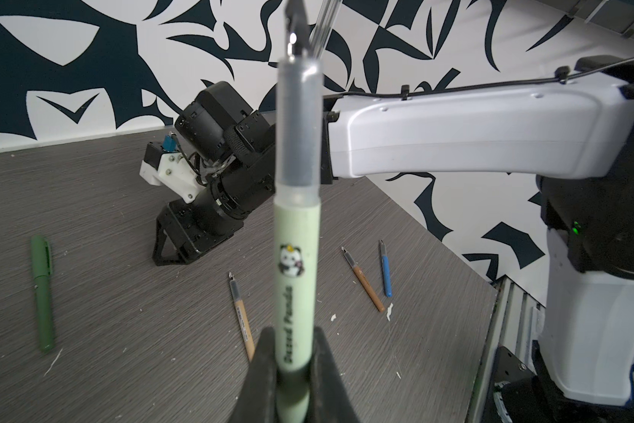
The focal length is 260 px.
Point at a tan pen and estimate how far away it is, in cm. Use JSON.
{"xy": [350, 259], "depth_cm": 47.9}
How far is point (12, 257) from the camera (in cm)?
30.8
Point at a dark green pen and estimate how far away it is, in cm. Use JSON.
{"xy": [40, 245], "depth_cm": 31.8}
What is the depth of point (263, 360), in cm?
7.6
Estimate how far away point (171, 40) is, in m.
0.502
